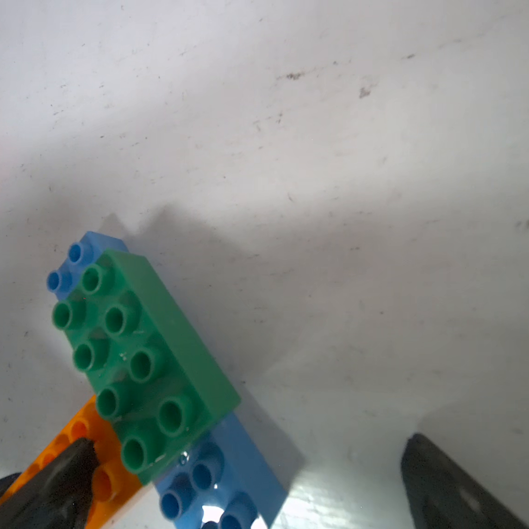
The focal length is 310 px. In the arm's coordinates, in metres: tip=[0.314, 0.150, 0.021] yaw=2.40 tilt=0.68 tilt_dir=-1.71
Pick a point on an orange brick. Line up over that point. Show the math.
Orange brick: at (107, 480)
Where the gripper would land: (281, 423)
Gap right in the image: about -0.040 m
Gap up in the image: about -0.007 m
Image right, in the arm's axes = (cos(yaw), sin(yaw)) = (cos(2.40), sin(2.40)) = (-0.737, 0.675)
Image up, in the arm's axes = (-sin(yaw), cos(yaw)) = (-0.675, -0.737)
Move = gap right * image right + gap up * image up = -0.040 * (-0.737, 0.675) + (-0.007) * (-0.675, -0.737) = (0.034, -0.022) m
Target = tip + move = (0.314, 0.150) + (0.034, -0.022) = (0.348, 0.128) m
Distance to move = sqrt(0.034^2 + (-0.022)^2) = 0.040 m
Lined up before moving (within 0.02 m)? 0.040 >= 0.02, so no
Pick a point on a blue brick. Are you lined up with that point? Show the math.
Blue brick: at (222, 496)
Where the gripper would land: (281, 423)
Gap right in the image: about -0.013 m
Gap up in the image: about -0.016 m
Image right, in the arm's axes = (cos(yaw), sin(yaw)) = (cos(2.40), sin(2.40)) = (-0.737, 0.675)
Image up, in the arm's axes = (-sin(yaw), cos(yaw)) = (-0.675, -0.737)
Move = gap right * image right + gap up * image up = -0.013 * (-0.737, 0.675) + (-0.016) * (-0.675, -0.737) = (0.020, 0.003) m
Target = tip + move = (0.314, 0.150) + (0.020, 0.003) = (0.334, 0.153) m
Distance to move = sqrt(0.020^2 + 0.003^2) = 0.02022 m
Lined up (within 0.02 m)? 0.02022 >= 0.02, so no
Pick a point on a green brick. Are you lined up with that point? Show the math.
Green brick: at (146, 359)
Where the gripper would land: (281, 423)
Gap right in the image: about -0.029 m
Gap up in the image: about 0.026 m
Image right, in the arm's axes = (cos(yaw), sin(yaw)) = (cos(2.40), sin(2.40)) = (-0.737, 0.675)
Image up, in the arm's axes = (-sin(yaw), cos(yaw)) = (-0.675, -0.737)
Move = gap right * image right + gap up * image up = -0.029 * (-0.737, 0.675) + 0.026 * (-0.675, -0.737) = (0.004, -0.039) m
Target = tip + move = (0.314, 0.150) + (0.004, -0.039) = (0.318, 0.111) m
Distance to move = sqrt(0.004^2 + (-0.039)^2) = 0.039 m
Lined up (within 0.02 m)? 0.039 >= 0.02, so no
